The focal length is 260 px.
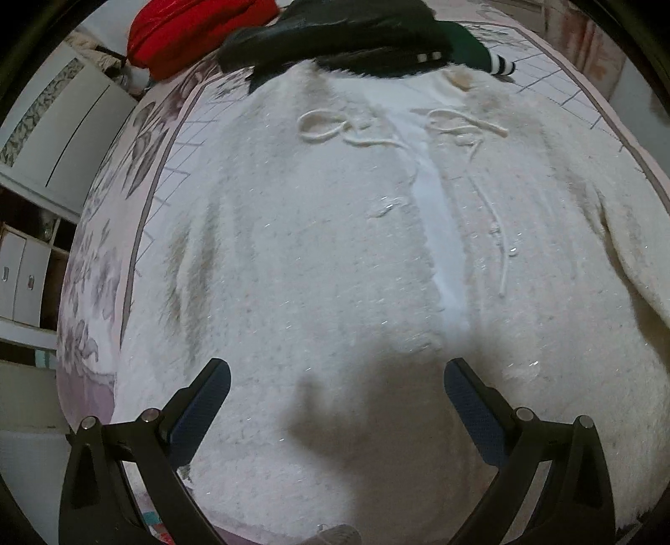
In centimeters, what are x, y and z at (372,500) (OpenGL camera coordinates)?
(3.1, -18.7, -16.1)

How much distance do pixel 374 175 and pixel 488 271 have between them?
0.148 m

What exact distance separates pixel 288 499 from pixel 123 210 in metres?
0.598

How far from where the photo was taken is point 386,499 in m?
0.159

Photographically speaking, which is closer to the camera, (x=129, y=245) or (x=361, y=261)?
(x=361, y=261)

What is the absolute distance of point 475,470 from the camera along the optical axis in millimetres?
152

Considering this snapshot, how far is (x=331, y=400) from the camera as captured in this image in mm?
198

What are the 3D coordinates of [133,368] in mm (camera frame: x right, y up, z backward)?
(-294, -124, -271)

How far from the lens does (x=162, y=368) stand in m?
0.252

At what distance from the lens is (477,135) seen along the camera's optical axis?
22.8 cm

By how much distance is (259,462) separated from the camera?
0.634ft

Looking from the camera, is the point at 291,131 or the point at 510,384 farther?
the point at 291,131

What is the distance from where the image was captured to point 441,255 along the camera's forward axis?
8.26 inches

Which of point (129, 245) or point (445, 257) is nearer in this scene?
point (445, 257)

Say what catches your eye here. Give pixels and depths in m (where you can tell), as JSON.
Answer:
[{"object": "bed", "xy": [138, 167], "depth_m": 0.433}, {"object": "red jacket", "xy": [188, 29]}, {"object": "black garment", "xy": [335, 37]}, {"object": "drawstrings", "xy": [356, 138], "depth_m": 0.264}]

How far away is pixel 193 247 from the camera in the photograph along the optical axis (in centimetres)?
26.1

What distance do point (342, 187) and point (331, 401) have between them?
0.206 m

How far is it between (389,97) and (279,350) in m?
0.322
